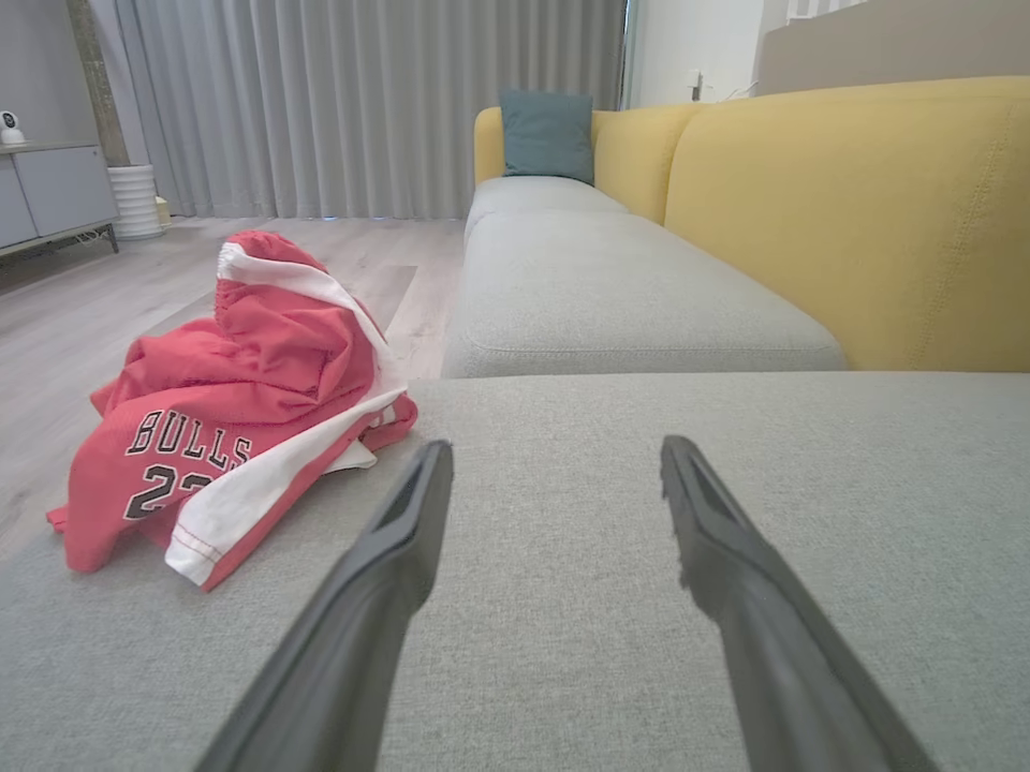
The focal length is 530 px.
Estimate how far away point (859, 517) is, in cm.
30.9
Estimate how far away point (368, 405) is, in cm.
32.0
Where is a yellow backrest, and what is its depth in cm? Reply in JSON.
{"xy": [937, 207], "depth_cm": 63.2}
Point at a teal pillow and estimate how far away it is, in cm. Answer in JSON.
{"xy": [546, 119], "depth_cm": 256.5}
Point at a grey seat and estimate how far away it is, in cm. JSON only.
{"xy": [995, 513], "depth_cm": 31.6}
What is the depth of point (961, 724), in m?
0.21
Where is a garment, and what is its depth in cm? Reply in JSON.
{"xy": [255, 400], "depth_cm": 30.1}
